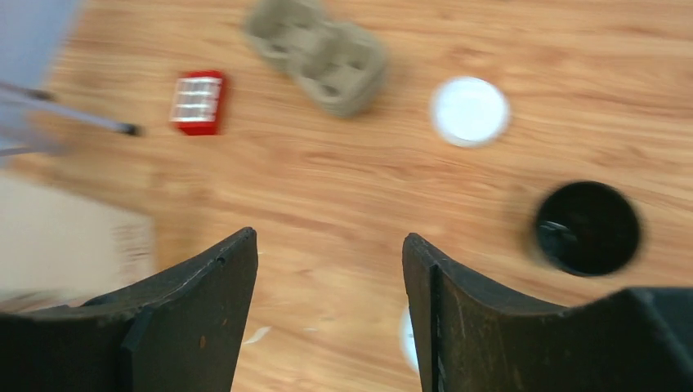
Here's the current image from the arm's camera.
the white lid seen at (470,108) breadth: 94 millimetres
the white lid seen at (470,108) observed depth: 443 millimetres
